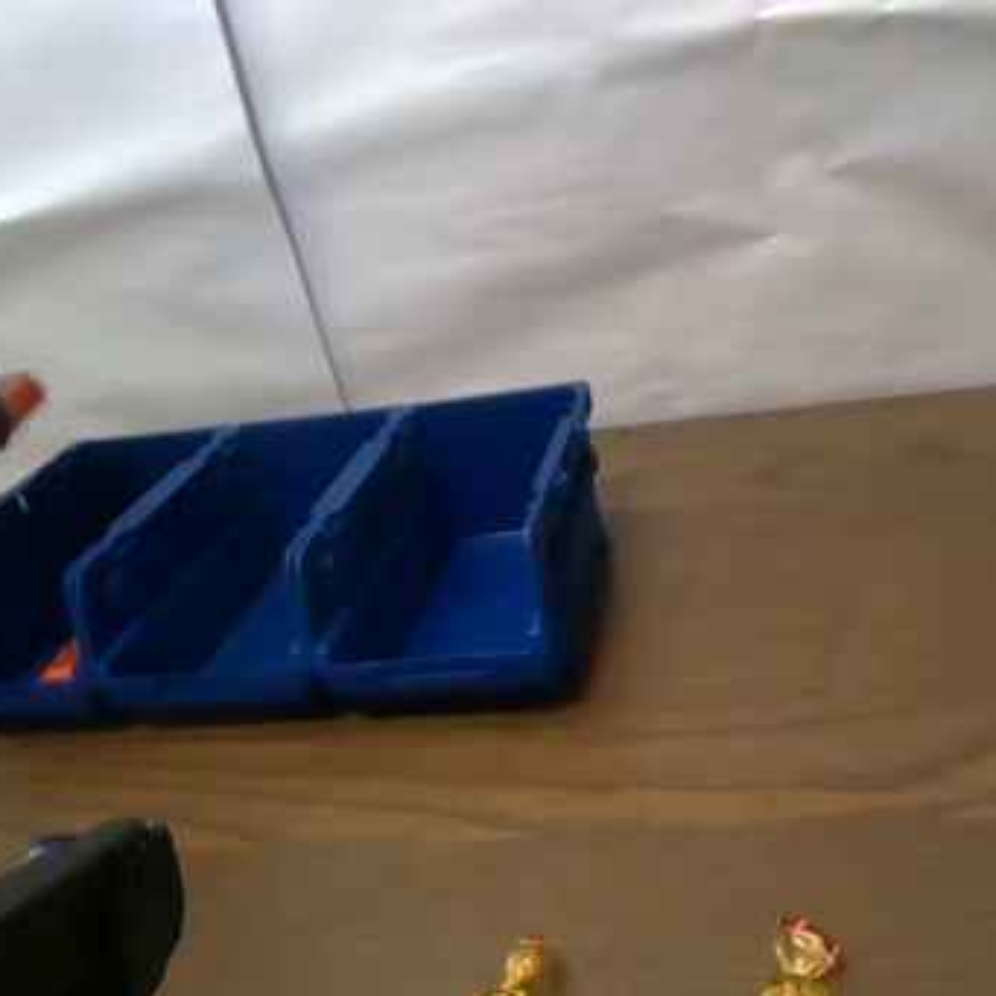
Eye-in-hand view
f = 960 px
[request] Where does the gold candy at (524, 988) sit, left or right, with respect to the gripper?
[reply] left
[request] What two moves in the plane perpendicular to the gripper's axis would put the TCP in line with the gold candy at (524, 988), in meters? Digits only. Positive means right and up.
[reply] [-0.033, -0.166]
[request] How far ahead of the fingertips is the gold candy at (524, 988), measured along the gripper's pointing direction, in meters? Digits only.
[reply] 0.102
